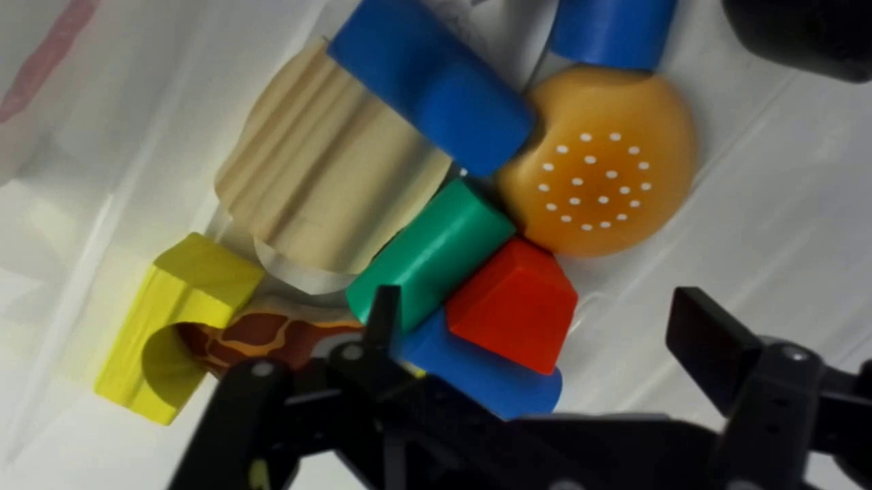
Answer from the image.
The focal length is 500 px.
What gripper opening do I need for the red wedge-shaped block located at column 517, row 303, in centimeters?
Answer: That'd be about 3.7 cm.
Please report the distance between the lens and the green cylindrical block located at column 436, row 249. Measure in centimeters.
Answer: Depth: 16.7 cm.
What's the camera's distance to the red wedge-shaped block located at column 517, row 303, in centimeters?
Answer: 16.4 cm from the camera.
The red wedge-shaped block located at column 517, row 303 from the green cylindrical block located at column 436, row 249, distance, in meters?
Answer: Close to 0.032 m.
